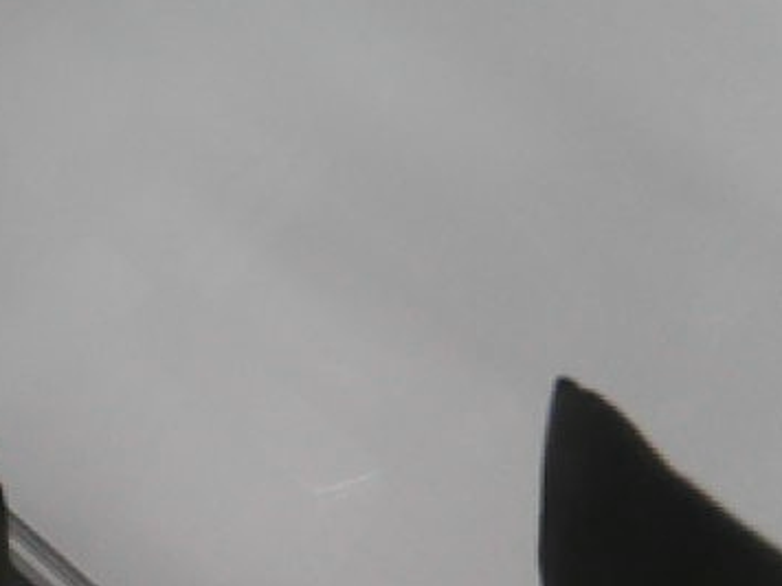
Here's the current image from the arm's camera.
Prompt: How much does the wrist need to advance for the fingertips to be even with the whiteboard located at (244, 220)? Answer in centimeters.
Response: 23.5 centimeters

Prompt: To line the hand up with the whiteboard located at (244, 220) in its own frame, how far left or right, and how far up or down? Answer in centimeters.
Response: left 0.9 centimeters, then down 5.7 centimeters

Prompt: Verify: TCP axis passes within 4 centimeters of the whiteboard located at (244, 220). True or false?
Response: false

